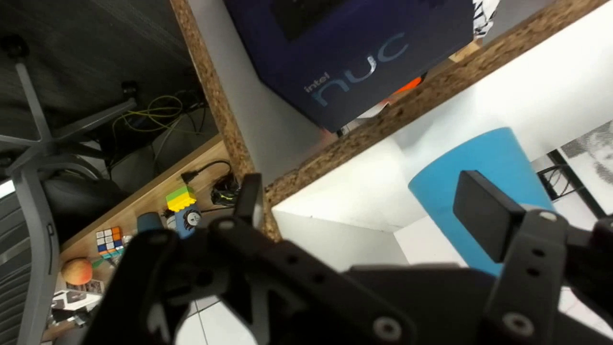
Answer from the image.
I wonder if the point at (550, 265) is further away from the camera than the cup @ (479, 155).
nope
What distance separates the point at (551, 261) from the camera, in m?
The point at (551, 261) appears at a camera distance of 0.084 metres.
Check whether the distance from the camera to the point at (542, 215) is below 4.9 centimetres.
nope
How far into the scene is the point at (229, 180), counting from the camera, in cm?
The camera is separated from the point at (229, 180) by 86.1 centimetres.
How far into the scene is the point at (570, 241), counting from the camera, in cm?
The point at (570, 241) lies at roughly 10.7 centimetres from the camera.
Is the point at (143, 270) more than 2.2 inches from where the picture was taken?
yep
